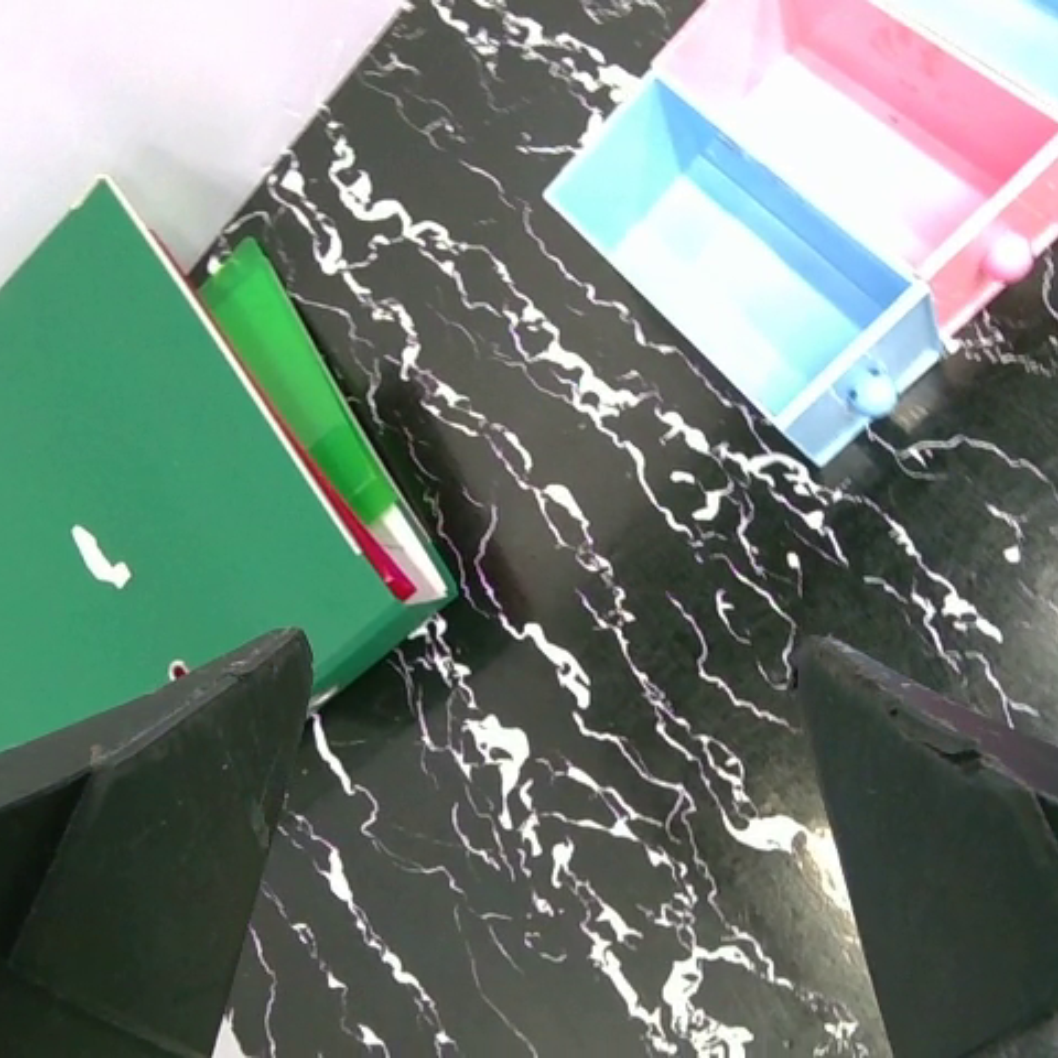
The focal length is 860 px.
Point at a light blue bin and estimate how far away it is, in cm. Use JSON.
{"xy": [816, 329], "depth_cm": 40.3}
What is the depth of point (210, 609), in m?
0.423
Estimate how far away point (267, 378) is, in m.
0.536
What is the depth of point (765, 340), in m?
0.413
